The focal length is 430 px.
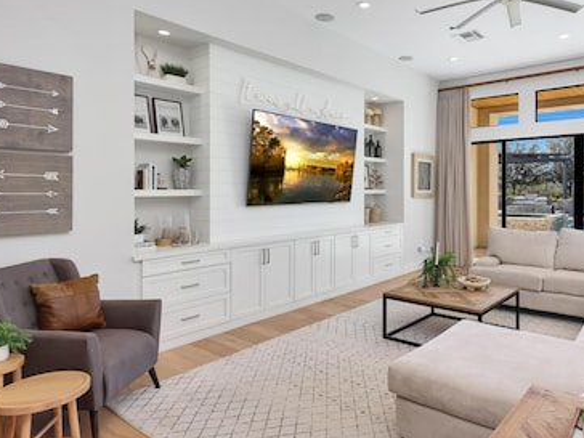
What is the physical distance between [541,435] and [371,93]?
5469mm

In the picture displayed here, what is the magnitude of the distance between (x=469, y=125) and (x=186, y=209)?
4.76 metres

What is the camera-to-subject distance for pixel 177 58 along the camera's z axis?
4.46 metres

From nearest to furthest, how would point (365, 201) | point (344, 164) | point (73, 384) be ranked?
1. point (73, 384)
2. point (344, 164)
3. point (365, 201)

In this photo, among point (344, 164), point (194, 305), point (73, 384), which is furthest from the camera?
point (344, 164)

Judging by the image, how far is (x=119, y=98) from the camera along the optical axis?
3571mm

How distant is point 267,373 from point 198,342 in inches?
38.2

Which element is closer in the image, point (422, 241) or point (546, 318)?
point (546, 318)

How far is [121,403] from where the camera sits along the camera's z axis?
9.83 ft

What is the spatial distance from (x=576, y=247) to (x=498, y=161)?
2.91 meters

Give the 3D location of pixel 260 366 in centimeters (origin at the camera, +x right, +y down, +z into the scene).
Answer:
(-20, 111, 345)

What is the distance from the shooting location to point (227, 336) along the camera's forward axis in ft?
13.8

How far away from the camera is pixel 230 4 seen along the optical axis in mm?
4209

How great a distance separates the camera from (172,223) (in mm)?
4450

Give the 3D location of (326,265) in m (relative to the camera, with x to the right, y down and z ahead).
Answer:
(0.46, 0.56, 5.34)

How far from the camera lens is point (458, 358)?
221 centimetres

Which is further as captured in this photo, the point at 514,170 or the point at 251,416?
the point at 514,170

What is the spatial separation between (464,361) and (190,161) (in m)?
3.24

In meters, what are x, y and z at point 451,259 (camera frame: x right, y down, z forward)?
(1.51, 0.37, 3.90)

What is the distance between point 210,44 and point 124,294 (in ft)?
7.87

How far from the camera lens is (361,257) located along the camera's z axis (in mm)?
5870

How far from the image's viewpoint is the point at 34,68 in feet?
10.3

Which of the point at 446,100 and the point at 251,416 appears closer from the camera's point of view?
the point at 251,416
